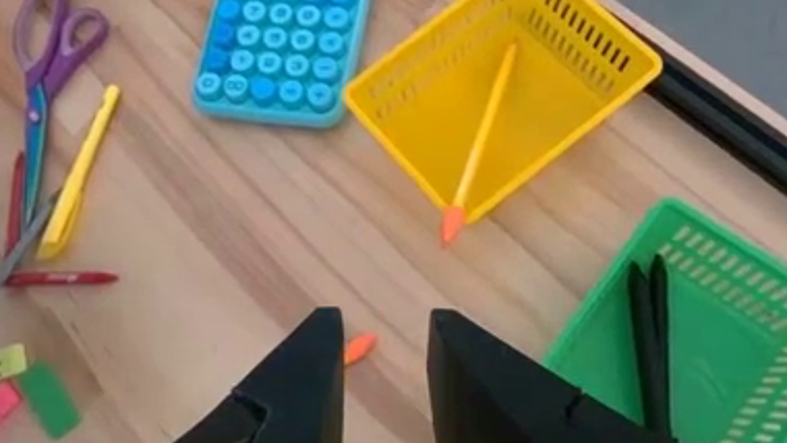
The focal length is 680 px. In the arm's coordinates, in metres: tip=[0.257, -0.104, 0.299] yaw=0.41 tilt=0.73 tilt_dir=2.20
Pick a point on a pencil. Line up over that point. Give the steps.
Pencil: pixel (481, 137)
Spot straight below the gripper: (447, 428)
Gap right in the image ≈ 0.031 m
Gap up in the image ≈ 0.165 m
Image right, in the arm's axes = (cos(yaw), sin(yaw)) = (cos(0.41), sin(0.41)) = (0.917, 0.399)
Image up, in the arm's axes = (-sin(yaw), cos(yaw)) = (-0.399, 0.917)
Move = gap right × image right + gap up × image up = 0.031 × (0.917, 0.399) + 0.165 × (-0.399, 0.917) = (-0.037, 0.164) m
Goal = tip + move = (0.257, -0.104) + (-0.037, 0.164) = (0.220, 0.060) m
Distance to move = √((-0.037)² + 0.164²) = 0.168 m
Lined up before moving (within 0.02 m)? 0.168 ≥ 0.02, so no
